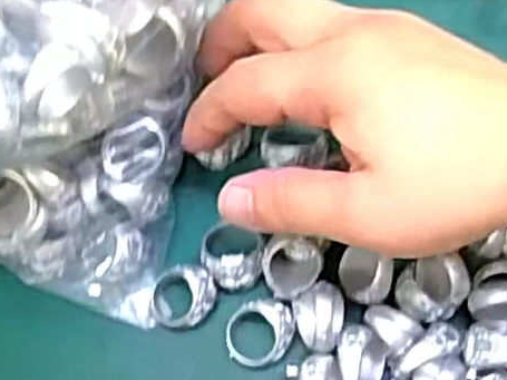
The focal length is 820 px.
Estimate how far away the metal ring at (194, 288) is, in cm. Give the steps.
Opposite edges: (152, 297), (217, 297)
Physical size ≈ 2.3 cm
Size in the image = 217 − 152 = 65 px
Depth = focal length × physical size ÷ size in the image = 820 × 2.3 ÷ 65 = 29.0 cm
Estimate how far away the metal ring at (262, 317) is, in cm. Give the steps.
Opposite edges: (225, 334), (294, 334)
Physical size ≈ 2.5 cm
Size in the image = 294 − 225 = 69 px
Depth = focal length × physical size ÷ size in the image = 820 × 2.5 ÷ 69 = 29.7 cm
